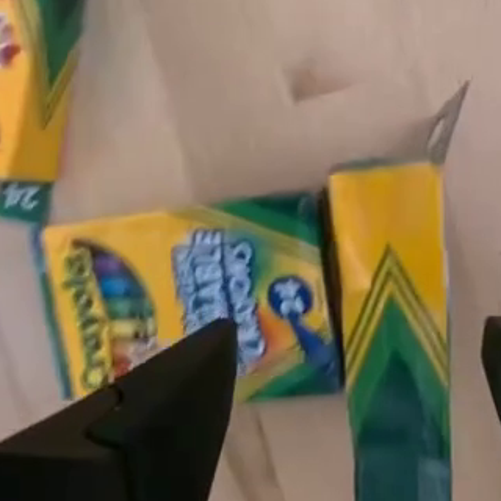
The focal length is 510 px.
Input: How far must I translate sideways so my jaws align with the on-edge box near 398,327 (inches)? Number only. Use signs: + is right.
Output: 0.4
